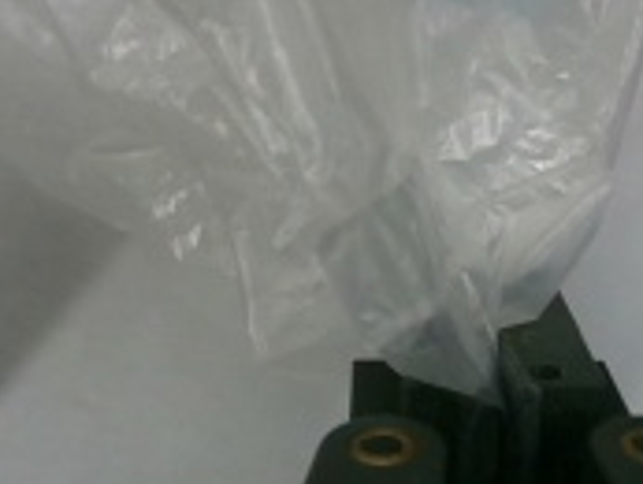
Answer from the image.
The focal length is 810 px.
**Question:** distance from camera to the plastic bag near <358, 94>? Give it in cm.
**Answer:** 11.9

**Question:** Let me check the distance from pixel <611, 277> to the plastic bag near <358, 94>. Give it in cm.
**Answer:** 6.4

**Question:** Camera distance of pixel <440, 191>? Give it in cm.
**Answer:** 10.5

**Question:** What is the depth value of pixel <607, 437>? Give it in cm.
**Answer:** 7.1

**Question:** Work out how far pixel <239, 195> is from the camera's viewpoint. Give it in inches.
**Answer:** 5.3

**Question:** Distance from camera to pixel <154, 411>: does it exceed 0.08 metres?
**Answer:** yes

